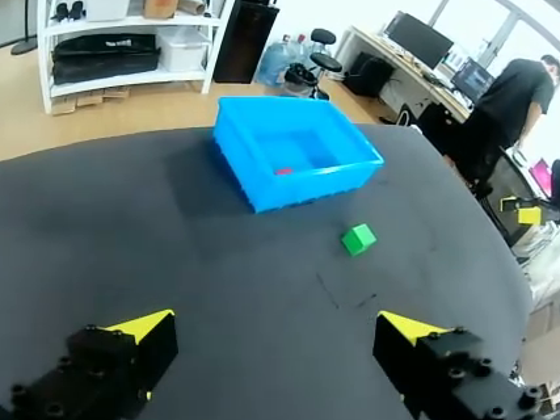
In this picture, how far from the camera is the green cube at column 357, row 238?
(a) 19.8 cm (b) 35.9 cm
(b)
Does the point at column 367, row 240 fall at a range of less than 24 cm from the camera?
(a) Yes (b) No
(b)
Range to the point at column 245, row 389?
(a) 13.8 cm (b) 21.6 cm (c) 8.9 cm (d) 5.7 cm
(b)
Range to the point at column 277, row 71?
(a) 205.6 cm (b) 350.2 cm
(a)
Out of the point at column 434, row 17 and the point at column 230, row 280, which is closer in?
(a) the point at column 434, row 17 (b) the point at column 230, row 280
(b)
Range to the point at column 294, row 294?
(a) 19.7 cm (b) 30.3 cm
(b)
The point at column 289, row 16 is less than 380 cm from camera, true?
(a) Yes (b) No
(a)
